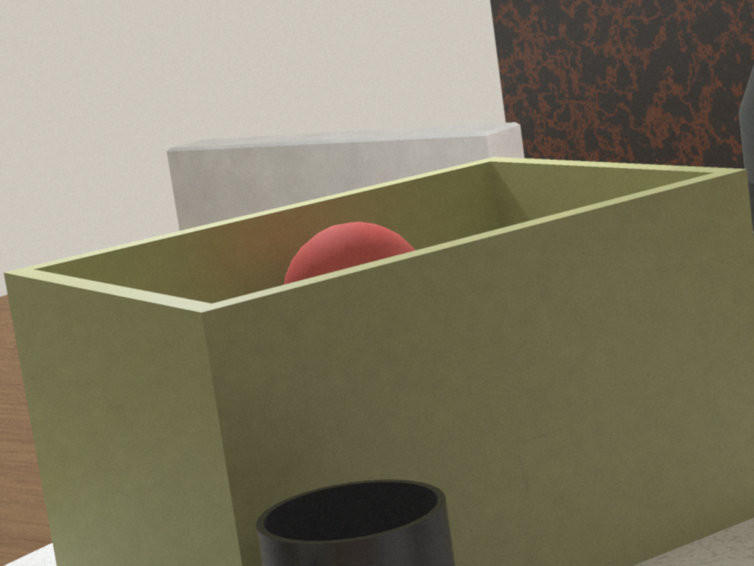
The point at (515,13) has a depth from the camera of 639.0cm.
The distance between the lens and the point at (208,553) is 80.3cm.
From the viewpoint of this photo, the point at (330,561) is 70.3cm away.
